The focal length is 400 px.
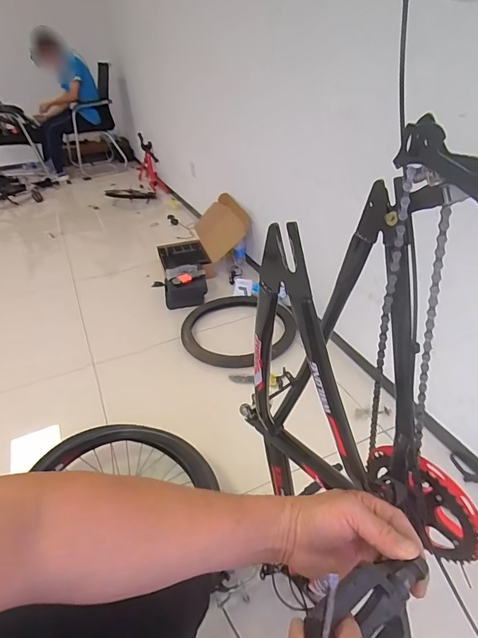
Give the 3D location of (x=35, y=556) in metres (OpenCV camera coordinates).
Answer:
(-0.139, 0.162, 0.271)

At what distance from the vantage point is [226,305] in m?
1.826

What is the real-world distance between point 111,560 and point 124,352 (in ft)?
4.246

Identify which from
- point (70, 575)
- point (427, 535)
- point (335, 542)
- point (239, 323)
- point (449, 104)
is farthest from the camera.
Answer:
point (239, 323)

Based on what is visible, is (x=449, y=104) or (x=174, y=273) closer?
(x=449, y=104)

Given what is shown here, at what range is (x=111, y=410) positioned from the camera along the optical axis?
61.92 inches

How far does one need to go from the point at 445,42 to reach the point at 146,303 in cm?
172.6

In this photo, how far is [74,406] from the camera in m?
1.546

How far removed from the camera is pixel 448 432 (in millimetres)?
1093

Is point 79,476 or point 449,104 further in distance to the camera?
point 449,104

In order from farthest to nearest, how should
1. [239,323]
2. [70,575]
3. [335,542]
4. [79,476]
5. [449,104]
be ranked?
[239,323], [449,104], [335,542], [79,476], [70,575]

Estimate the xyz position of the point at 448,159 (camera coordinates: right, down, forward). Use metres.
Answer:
(0.167, -0.127, 0.323)

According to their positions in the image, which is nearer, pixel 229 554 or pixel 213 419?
pixel 229 554

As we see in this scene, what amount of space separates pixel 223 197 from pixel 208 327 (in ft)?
2.512

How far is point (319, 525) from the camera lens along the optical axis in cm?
36.1

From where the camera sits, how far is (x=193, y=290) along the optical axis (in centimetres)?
180.4

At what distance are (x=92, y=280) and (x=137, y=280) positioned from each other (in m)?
0.429

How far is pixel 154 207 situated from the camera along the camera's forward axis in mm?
2797

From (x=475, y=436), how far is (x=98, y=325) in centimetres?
180.9

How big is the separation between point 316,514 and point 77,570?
0.205 metres

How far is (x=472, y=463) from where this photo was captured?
42.18 inches

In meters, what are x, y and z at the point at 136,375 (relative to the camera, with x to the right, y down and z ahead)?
(-0.394, 0.217, 1.543)

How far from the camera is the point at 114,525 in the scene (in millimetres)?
300
